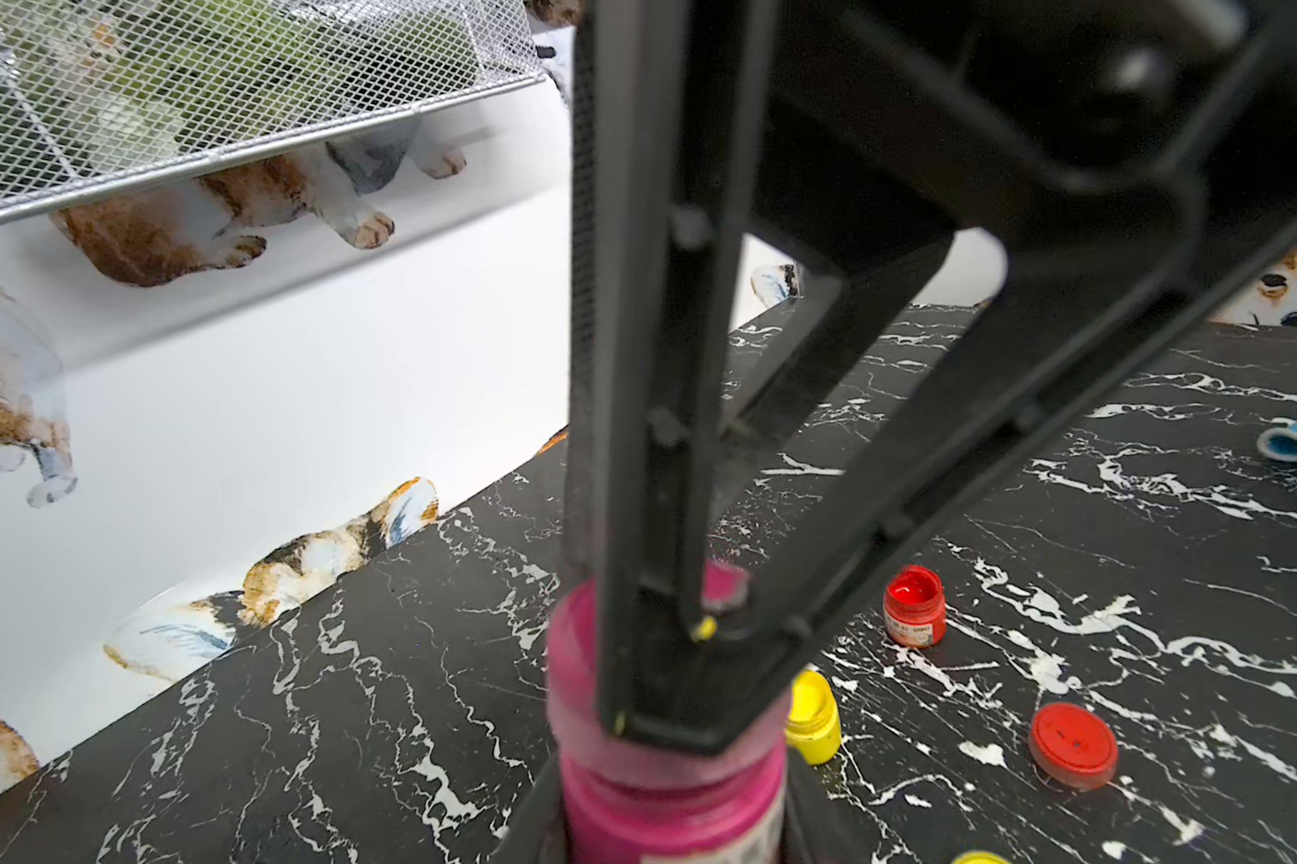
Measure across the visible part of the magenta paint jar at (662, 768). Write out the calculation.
Real size ≈ 3.0 cm
Edge pixels: (559, 762), (785, 776)
Apparent size = sqrt((785 - 559)^2 + (776 - 762)^2) = 226 px
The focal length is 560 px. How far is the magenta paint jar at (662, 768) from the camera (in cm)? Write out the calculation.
Depth = focal length * real size / apparent size = 560 * 3.0 / 226 = 7.4 cm
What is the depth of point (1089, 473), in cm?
40.1
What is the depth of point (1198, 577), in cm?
31.6
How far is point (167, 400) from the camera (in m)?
0.466
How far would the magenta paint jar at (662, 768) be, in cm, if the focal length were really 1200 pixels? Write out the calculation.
Depth = focal length * real size / apparent size = 1200 * 3.0 / 226 = 15.9 cm
